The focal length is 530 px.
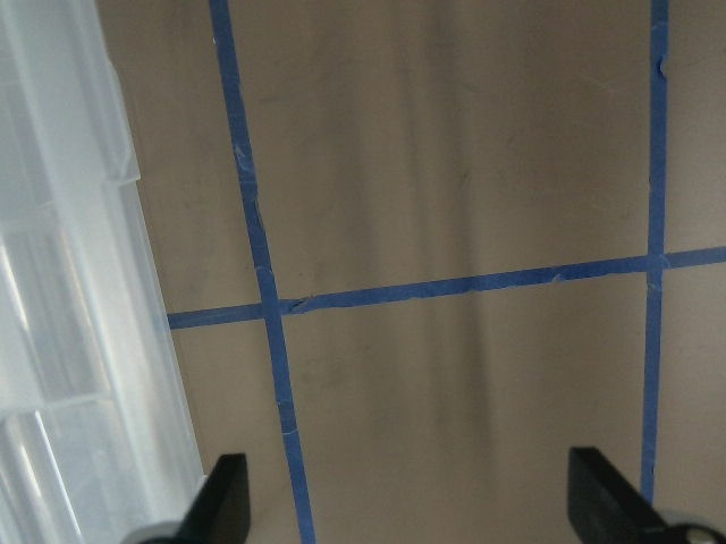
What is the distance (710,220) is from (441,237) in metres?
0.164

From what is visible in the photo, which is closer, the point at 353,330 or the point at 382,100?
the point at 382,100

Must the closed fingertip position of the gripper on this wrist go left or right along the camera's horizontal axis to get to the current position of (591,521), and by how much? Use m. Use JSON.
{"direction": "right", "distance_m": 0.044}

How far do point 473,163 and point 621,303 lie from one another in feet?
0.426

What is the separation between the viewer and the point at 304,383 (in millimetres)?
330

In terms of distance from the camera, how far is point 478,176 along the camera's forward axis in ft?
0.998

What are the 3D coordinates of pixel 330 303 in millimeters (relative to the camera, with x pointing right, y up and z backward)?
(-21, -19, -318)

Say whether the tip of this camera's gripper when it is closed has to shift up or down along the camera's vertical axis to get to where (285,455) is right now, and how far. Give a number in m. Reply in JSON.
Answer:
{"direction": "down", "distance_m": 0.061}

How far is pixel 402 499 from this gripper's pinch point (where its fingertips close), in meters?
0.219

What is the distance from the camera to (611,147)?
30.4cm

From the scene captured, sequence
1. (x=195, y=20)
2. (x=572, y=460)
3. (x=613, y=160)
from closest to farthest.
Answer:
(x=572, y=460)
(x=195, y=20)
(x=613, y=160)

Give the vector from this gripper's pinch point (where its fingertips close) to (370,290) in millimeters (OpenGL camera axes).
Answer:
(-9, 46, -158)

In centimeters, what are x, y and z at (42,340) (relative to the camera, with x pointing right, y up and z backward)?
(-18.5, -3.9, -30.1)

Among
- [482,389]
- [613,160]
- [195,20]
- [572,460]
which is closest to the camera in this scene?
[572,460]

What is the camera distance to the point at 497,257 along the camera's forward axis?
31.7cm

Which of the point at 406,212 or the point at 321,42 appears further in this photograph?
the point at 406,212

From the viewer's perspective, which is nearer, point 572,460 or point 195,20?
point 572,460

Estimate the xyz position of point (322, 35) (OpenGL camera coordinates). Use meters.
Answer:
(-0.023, 0.126, -0.281)

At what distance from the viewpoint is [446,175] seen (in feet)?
0.994

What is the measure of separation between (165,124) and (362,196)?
0.115 metres

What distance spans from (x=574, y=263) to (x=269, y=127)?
19.7 cm

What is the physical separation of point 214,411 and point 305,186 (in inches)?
6.02

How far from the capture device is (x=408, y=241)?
31.2 cm

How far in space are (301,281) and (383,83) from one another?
0.400 feet

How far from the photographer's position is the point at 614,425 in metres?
0.351

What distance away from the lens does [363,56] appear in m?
0.284

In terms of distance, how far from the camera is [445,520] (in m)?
0.363
